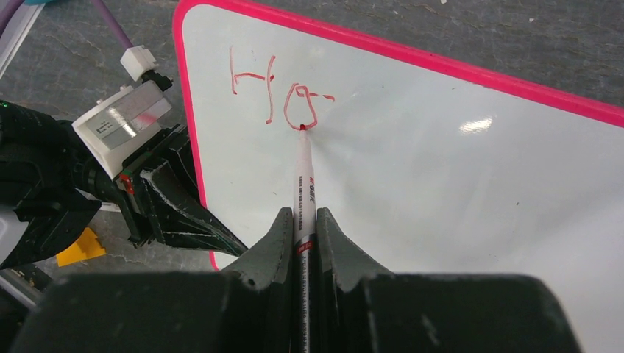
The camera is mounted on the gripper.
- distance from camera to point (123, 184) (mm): 236
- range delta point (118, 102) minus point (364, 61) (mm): 49
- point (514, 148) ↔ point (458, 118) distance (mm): 30
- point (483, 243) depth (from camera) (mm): 192
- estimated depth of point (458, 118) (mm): 148
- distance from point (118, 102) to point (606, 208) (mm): 270
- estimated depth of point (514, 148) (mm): 147
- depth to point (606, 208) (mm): 149
